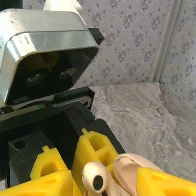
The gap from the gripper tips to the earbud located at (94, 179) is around 0.5 cm.
